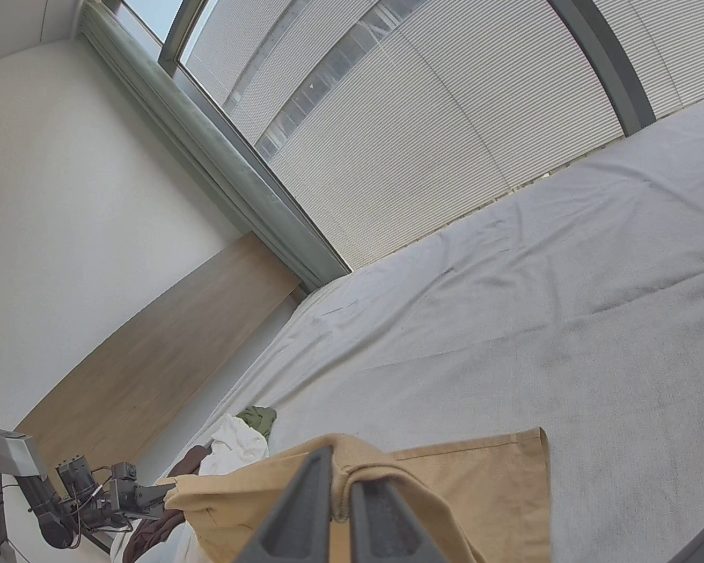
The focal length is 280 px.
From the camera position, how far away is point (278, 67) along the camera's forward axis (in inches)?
41.77

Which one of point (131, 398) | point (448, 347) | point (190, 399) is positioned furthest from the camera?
point (190, 399)

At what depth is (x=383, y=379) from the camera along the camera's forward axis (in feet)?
1.57

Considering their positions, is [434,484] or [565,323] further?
[565,323]

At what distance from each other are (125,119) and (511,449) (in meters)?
2.03

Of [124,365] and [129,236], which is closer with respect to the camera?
[124,365]

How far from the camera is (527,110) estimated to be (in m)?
0.78

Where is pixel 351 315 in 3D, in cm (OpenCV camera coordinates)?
(-0.3, 10.4, 85.6)

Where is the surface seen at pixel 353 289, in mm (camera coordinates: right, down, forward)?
(7, 29, 1074)

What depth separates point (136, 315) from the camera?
91.1 centimetres

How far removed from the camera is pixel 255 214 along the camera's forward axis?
1328mm

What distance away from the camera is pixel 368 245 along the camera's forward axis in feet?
4.46

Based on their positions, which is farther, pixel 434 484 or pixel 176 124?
pixel 176 124

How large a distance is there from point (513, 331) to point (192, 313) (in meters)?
1.15

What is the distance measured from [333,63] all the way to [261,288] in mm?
1057

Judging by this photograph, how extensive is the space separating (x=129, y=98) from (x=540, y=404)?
2192 millimetres

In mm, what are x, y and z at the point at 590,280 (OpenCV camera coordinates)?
(347, -8, 333)

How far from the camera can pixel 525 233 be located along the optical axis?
22.25 inches

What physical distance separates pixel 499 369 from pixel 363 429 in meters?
0.22

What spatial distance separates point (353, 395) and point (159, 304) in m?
0.94

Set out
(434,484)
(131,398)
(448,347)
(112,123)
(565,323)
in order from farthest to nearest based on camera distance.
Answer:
(112,123), (131,398), (448,347), (565,323), (434,484)

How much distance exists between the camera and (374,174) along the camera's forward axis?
1.16 meters

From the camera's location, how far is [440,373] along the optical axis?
40.1 centimetres
